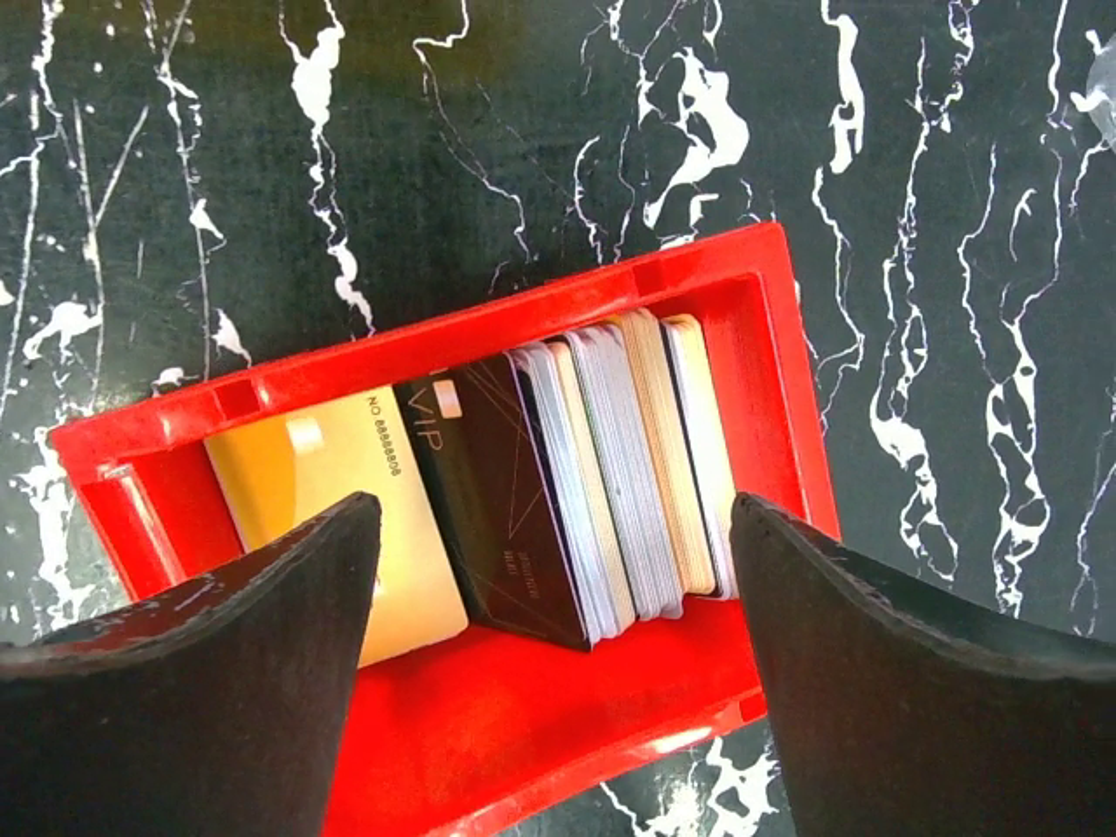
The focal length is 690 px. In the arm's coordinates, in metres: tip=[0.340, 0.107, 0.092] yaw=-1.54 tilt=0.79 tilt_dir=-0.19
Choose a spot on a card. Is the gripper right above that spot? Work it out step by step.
Card: at (285, 466)
Going straight down, the gripper lands at: (531, 486)
Offset right in the image ≈ -0.067 m
Offset up in the image ≈ 0.003 m
Image right, in the arm's axes = (cos(yaw), sin(yaw)) = (cos(-1.54), sin(-1.54)) = (0.031, -1.000)
Image up, in the arm's axes = (-sin(yaw), cos(yaw)) = (1.000, 0.031)
Move = offset right × image right + offset up × image up = -0.067 × (0.031, -1.000) + 0.003 × (1.000, 0.031) = (0.001, 0.067) m
Target = tip + move = (0.340, 0.107) + (0.001, 0.067) = (0.341, 0.174) m
Distance to move = √(0.001² + 0.067²) = 0.067 m
Lined up (within 0.02 m)? 0.067 ≥ 0.02, so no
